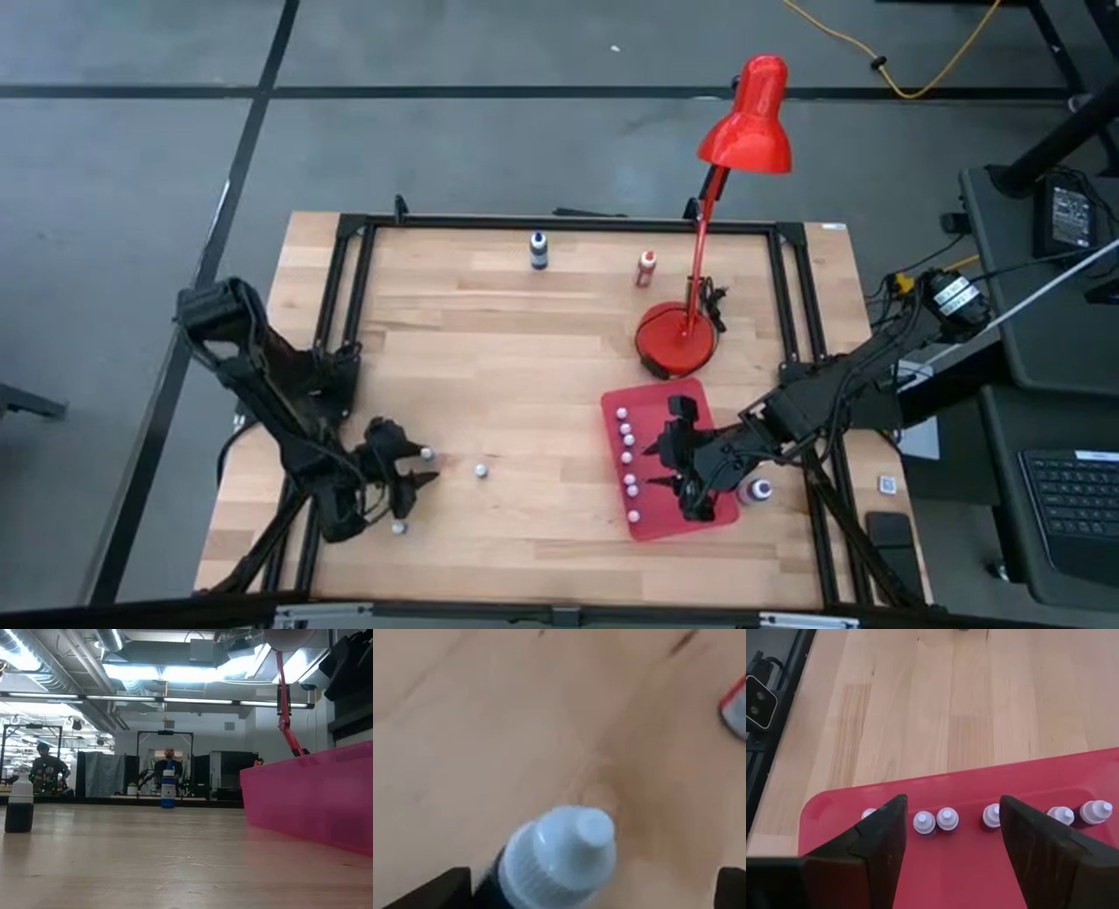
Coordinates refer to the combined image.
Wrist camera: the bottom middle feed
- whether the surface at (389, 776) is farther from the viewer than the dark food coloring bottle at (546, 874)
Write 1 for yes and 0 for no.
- 1
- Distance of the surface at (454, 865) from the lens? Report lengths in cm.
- The surface at (454, 865) sits about 10.8 centimeters away.
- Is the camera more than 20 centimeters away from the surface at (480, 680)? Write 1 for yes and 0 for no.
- 0
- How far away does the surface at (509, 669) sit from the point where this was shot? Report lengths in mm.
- Roughly 140 millimeters.
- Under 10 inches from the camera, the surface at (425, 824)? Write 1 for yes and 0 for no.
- 1
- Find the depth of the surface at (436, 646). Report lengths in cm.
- I'd estimate 13.5 centimeters.
